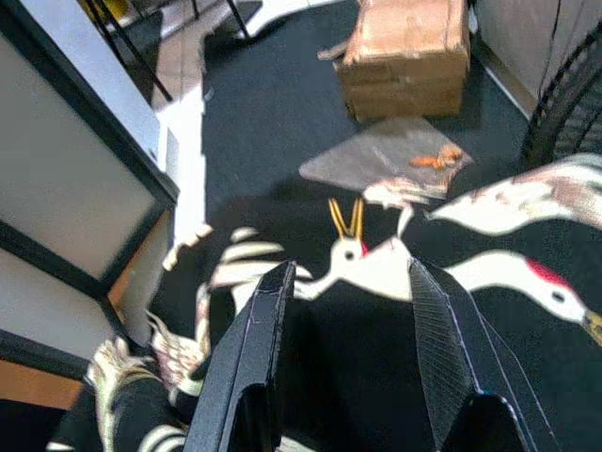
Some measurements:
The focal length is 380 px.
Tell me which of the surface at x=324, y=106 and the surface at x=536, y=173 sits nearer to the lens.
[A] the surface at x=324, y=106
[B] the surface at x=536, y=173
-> B
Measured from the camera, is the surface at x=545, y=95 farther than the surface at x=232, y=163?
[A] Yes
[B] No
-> B
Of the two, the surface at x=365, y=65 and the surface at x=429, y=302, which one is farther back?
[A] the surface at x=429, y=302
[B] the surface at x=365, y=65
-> B
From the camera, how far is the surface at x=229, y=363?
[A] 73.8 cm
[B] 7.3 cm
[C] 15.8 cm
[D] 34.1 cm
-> B
